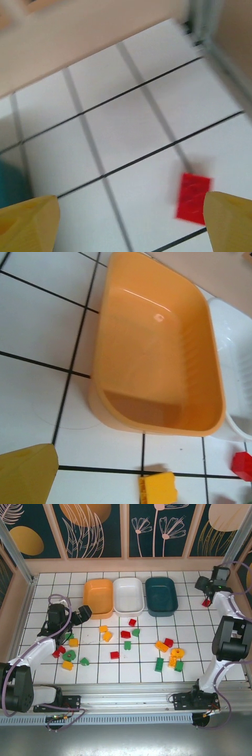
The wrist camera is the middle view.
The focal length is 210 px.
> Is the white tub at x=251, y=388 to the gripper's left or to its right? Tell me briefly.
Right, as far as I can tell.
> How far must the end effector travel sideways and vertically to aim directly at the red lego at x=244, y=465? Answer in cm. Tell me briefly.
Translate 12.8 centimetres right and 17.5 centimetres down.
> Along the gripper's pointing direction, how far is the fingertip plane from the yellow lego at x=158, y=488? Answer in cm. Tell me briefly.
Roughly 7.9 centimetres.
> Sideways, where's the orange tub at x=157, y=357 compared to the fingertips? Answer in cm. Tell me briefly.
Around 0.1 centimetres left.
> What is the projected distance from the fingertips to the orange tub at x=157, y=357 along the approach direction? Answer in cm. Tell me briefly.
Close to 22.6 centimetres.
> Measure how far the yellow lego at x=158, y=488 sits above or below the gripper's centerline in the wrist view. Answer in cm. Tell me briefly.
About 13.3 centimetres down.
